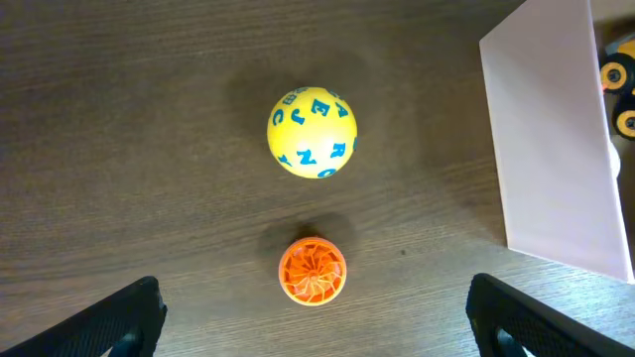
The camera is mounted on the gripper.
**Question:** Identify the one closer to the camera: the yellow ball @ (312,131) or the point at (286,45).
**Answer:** The yellow ball @ (312,131)

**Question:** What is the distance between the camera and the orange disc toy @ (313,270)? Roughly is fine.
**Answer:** ~241 mm

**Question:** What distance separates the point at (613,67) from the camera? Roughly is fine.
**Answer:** ~273 mm

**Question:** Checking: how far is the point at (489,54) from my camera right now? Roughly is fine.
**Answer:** ~275 mm

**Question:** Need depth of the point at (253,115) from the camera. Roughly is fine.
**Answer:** ~274 mm

